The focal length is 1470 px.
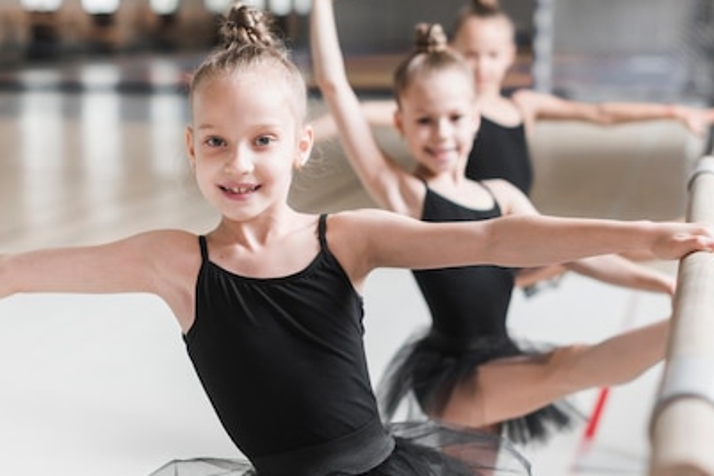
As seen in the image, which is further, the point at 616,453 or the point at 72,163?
the point at 72,163

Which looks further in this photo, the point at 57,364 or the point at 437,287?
the point at 57,364

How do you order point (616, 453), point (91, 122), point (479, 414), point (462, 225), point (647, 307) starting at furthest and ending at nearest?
point (91, 122), point (647, 307), point (616, 453), point (479, 414), point (462, 225)

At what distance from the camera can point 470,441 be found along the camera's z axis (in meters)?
2.01

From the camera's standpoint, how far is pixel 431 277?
2657mm

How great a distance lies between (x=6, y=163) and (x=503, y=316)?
22.4ft

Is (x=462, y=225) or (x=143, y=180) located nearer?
(x=462, y=225)

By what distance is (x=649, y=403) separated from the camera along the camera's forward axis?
12.0 feet

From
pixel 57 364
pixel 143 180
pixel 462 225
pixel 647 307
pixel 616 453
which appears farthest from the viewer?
pixel 143 180

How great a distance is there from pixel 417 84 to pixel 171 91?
14.4 meters

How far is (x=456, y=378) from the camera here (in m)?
2.63

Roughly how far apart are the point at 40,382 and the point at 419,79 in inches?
64.6

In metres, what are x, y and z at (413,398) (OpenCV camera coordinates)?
(0.10, 0.29, 2.68)

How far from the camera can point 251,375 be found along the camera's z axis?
1802 mm

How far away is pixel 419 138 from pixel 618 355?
0.50 metres

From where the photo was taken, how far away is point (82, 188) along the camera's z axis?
789 cm

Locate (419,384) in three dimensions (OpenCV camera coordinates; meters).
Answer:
(0.11, 0.26, 2.66)

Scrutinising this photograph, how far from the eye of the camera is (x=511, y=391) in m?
2.58

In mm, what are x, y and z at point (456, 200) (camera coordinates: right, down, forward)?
(174, -65, 2582)

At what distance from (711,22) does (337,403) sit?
17357 mm

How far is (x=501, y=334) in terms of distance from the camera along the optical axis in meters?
2.72

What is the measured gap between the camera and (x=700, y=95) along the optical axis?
50.9 feet

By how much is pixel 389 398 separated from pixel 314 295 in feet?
3.04
